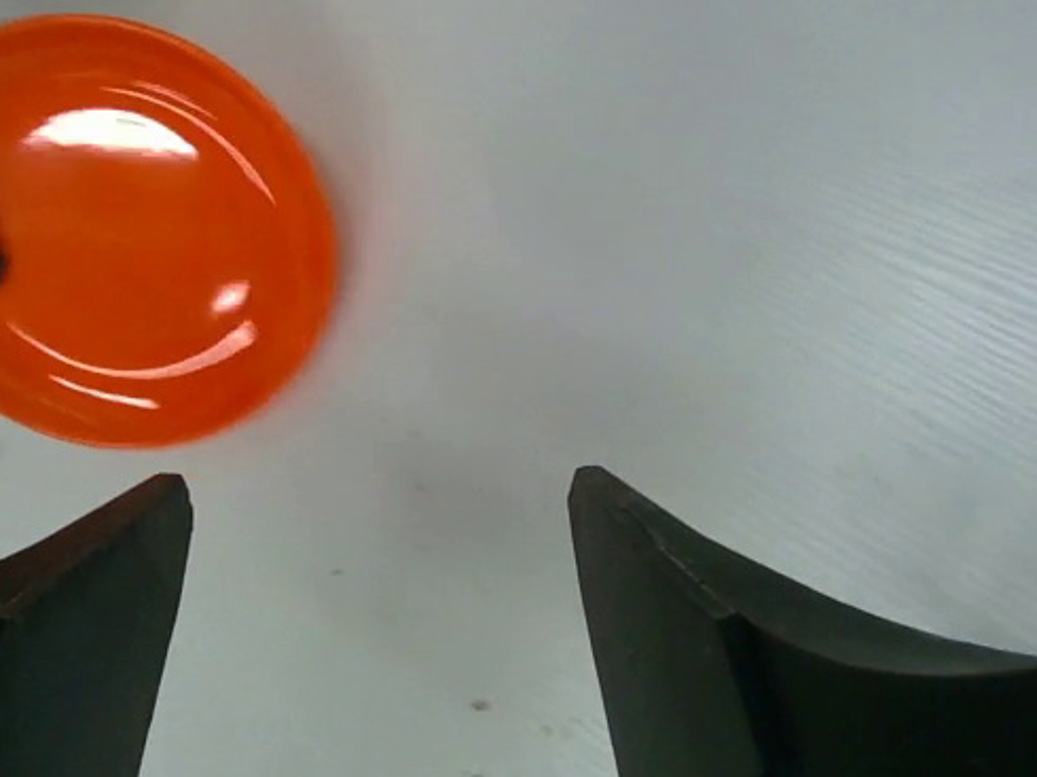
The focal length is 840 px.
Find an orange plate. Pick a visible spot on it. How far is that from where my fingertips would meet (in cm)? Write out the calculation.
Where the fingertips would meet: pixel (379, 487), depth ≈ 14.9 cm
Orange plate: pixel (147, 197), depth ≈ 28.3 cm
Forward = object depth - fingertip depth = 28.3 - 14.9 = 13.4 cm
Right of the fingertips ≈ -8.4 cm
Down from the fingertips ≈ -8.1 cm
Straight-line distance = sqrt(forward^2 + right^2 + down^2) = sqrt(13.4^2 + (-8.4)^2 + (-8.1)^2) = 17.8 cm
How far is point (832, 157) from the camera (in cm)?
24.0
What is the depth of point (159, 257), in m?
0.292
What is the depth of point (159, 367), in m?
0.304
